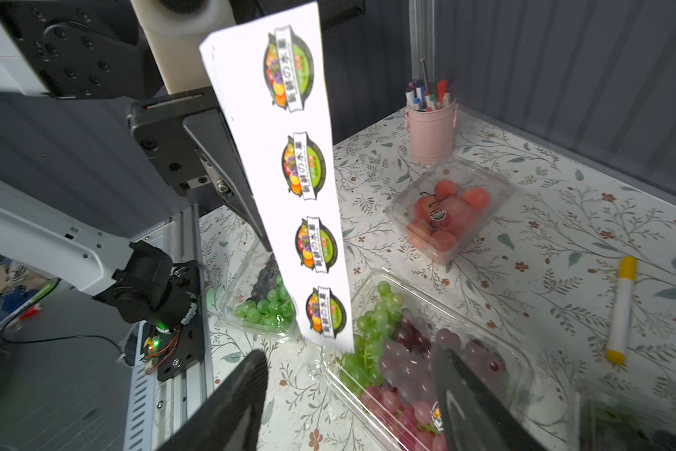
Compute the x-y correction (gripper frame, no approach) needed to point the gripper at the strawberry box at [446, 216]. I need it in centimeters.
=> 14.0 centimeters to the right, 8.6 centimeters down
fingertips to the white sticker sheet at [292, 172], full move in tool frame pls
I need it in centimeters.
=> 2.2 centimeters to the left, 6.1 centimeters up, 2.4 centimeters forward
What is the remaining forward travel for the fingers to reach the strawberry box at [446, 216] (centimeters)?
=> 29.4 centimeters
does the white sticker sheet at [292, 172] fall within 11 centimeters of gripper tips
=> yep
